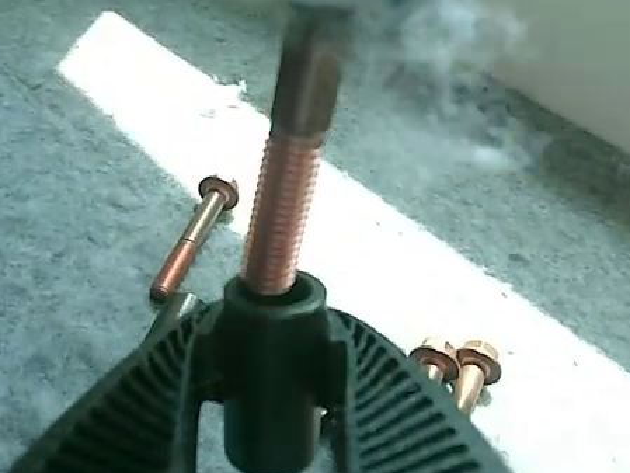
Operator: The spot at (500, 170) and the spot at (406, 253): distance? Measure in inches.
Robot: 4.5 in
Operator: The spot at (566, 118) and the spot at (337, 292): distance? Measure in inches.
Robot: 10.7 in
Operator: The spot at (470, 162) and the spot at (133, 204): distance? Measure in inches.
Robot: 8.1 in
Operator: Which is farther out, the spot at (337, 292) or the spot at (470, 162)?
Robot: The spot at (470, 162)
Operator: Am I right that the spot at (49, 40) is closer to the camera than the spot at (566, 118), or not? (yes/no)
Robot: Yes
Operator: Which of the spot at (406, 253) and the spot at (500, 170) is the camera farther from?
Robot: The spot at (500, 170)
